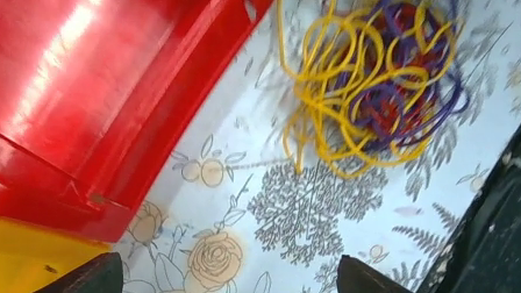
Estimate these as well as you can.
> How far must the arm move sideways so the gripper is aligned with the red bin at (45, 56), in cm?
Left: 7.6 cm
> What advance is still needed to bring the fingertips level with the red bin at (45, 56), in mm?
About 84 mm
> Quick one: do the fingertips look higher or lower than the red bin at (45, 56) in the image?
Lower
